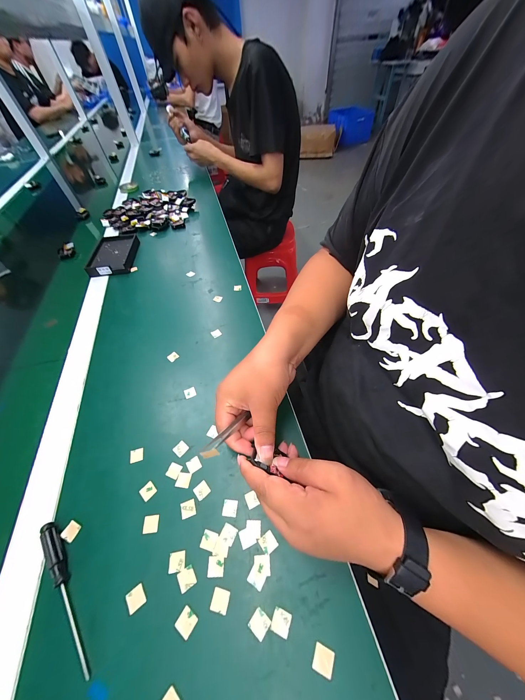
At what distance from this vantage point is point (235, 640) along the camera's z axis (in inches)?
7.81

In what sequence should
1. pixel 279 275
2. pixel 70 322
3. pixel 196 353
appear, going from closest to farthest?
1. pixel 196 353
2. pixel 70 322
3. pixel 279 275

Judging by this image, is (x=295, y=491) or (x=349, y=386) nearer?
(x=295, y=491)

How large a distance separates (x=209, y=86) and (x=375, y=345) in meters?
1.078

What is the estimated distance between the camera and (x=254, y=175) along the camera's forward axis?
824 mm

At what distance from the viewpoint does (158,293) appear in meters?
0.477

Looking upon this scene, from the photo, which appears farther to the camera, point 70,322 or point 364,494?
point 70,322

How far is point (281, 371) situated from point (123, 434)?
23.7cm

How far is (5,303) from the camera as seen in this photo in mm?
1195

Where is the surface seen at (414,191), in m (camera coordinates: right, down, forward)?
(0.137, -0.144, 0.206)

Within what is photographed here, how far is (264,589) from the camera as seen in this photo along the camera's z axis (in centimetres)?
21.7

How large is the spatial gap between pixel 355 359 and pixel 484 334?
0.138 meters

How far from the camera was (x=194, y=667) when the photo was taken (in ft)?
0.632

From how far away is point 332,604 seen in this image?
0.208m

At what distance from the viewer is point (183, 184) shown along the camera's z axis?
3.071 feet

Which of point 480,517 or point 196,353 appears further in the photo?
point 196,353

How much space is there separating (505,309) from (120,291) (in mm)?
587

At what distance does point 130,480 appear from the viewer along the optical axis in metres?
0.276

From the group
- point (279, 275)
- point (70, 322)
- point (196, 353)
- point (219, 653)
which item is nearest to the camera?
point (219, 653)

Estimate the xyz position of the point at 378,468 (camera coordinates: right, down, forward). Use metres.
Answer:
(0.136, 0.138, 0.267)

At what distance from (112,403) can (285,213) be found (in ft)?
3.339

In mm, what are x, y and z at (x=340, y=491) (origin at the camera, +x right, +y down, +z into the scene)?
(67, 121, 196)

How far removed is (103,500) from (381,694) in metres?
0.307
